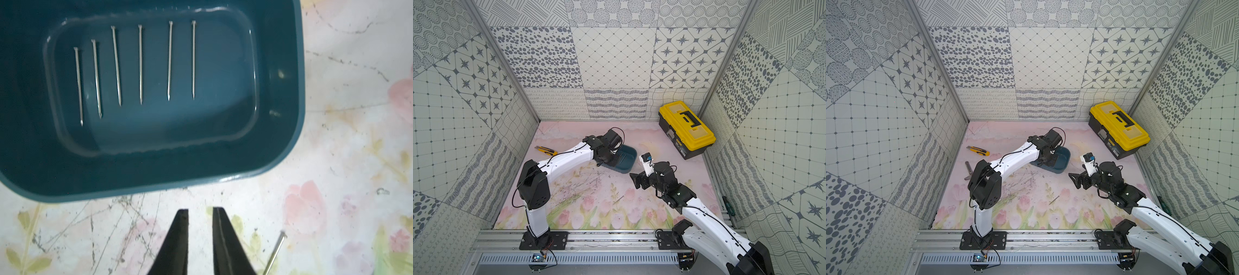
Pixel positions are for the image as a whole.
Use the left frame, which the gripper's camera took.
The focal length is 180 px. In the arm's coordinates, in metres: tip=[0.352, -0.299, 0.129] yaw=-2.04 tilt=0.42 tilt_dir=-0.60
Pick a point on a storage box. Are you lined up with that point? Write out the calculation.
Storage box: pixel (14, 97)
Spot straight below the gripper: (198, 181)
Offset right in the picture ≈ -0.154 m
Offset up in the picture ≈ 0.063 m
Picture right, in the arm's axes = (cos(yaw), sin(yaw)) = (cos(-2.04), sin(-2.04)) = (-0.452, -0.892)
Picture up, in the arm's axes = (-sin(yaw), cos(yaw)) = (0.892, -0.452)
Move = offset right × picture right + offset up × picture up = -0.154 × (-0.452, -0.892) + 0.063 × (0.892, -0.452) = (0.126, 0.109) m
New position = tip + move = (0.352, -0.299) + (0.126, 0.109) = (0.478, -0.190) m
Distance to move = √(0.126² + 0.109²) = 0.167 m
Lined up (within 0.02 m)? 0.167 ≥ 0.02, so no
